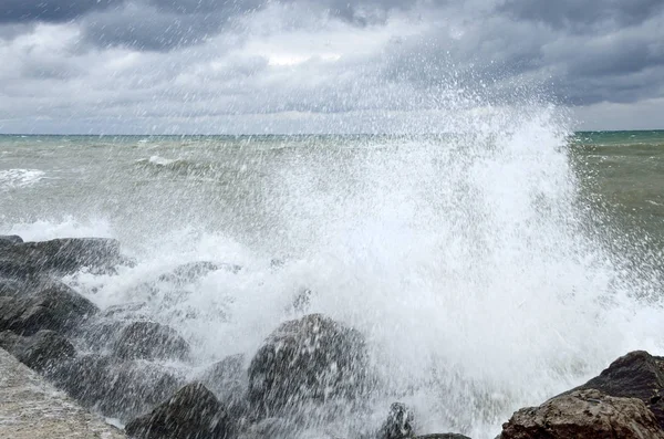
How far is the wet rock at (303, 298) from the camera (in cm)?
602.3
